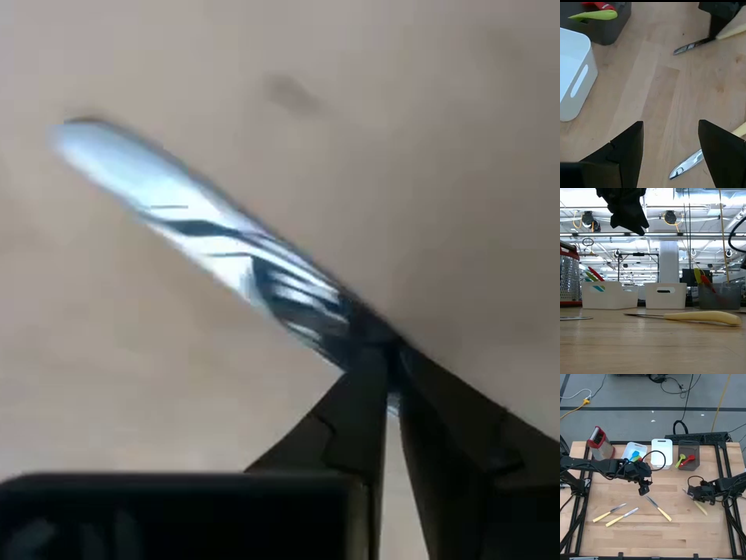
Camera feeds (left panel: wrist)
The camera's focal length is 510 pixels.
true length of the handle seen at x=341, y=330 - 8.8 centimeters
